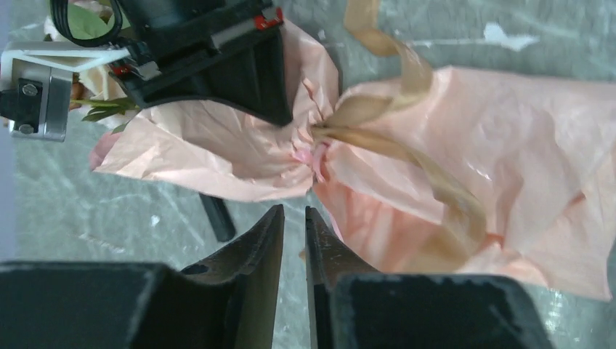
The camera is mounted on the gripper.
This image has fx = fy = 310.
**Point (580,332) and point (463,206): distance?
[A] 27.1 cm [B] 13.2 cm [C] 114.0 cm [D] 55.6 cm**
B

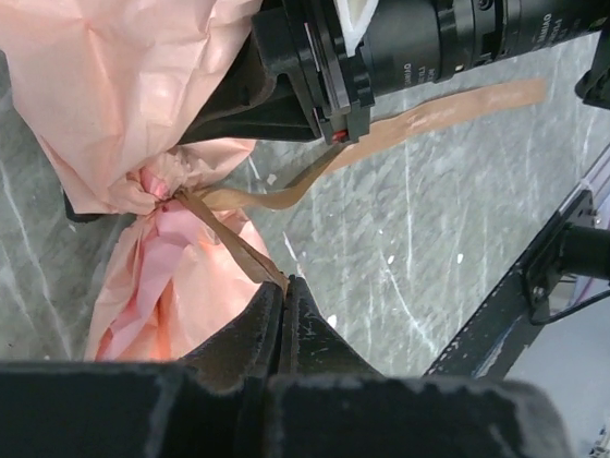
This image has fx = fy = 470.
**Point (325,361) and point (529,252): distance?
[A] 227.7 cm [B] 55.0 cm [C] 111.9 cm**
B

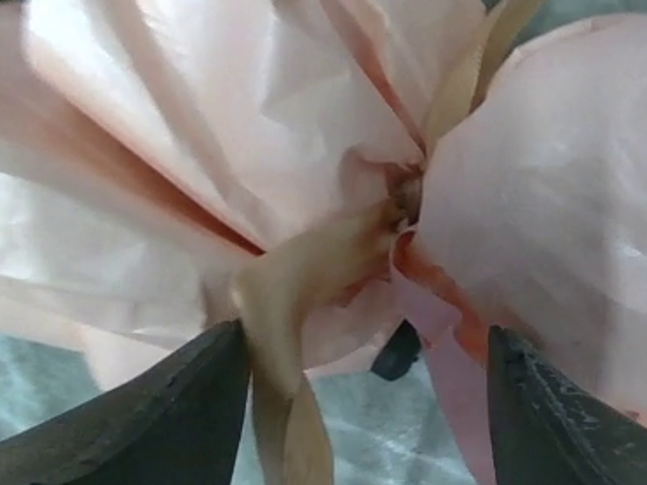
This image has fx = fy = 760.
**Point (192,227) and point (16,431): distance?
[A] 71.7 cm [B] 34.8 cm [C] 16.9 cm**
C

